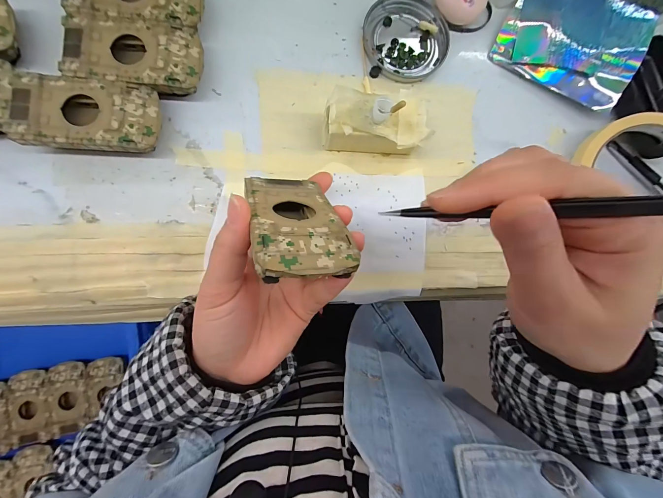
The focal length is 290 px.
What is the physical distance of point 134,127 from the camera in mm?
216

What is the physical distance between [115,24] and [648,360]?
0.405m

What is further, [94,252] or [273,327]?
[94,252]

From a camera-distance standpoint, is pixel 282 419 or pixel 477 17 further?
pixel 477 17

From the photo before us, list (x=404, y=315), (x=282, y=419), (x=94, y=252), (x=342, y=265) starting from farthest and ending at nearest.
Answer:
(x=404, y=315), (x=94, y=252), (x=282, y=419), (x=342, y=265)

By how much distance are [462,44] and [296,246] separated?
277mm

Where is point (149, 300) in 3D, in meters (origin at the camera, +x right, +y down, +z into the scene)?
(-0.141, 0.040, 0.222)

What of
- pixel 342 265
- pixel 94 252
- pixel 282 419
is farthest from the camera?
pixel 94 252

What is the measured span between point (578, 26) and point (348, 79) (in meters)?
0.221

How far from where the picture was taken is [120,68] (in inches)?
8.46

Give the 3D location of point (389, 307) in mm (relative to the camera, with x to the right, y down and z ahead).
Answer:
(85, 85, 418)

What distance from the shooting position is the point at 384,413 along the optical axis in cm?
20.9

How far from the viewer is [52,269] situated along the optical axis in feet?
0.709

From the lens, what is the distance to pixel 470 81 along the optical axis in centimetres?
27.3

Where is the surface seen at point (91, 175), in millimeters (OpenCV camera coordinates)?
(-193, -59, 230)

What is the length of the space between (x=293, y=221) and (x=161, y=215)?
5.71 inches

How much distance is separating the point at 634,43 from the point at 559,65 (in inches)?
2.56

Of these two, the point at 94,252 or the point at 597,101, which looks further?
the point at 597,101

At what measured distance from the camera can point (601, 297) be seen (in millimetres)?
116

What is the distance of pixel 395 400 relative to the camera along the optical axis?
22.4 centimetres

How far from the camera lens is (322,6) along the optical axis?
10.41 inches

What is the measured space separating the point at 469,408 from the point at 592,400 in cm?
13.7

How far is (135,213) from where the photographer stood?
23.0cm
